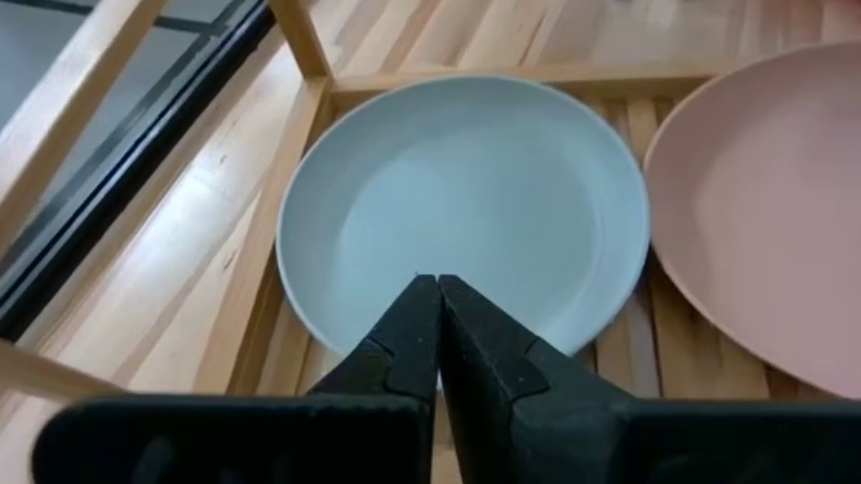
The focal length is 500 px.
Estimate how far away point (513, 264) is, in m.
0.270
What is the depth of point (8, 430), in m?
0.283
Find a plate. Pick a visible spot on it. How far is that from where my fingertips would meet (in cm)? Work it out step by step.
Where the fingertips would meet: pixel (442, 297), depth ≈ 11.0 cm
Plate: pixel (470, 181), depth ≈ 30.7 cm
Forward = object depth - fingertip depth = 30.7 - 11.0 = 19.7 cm
Right of the fingertips ≈ 3.6 cm
Down from the fingertips ≈ -3.7 cm
Straight-line distance = √(forward² + right² + down²) = √(19.7² + 3.6² + (-3.7)²) = 20.4 cm
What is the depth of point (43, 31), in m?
2.318
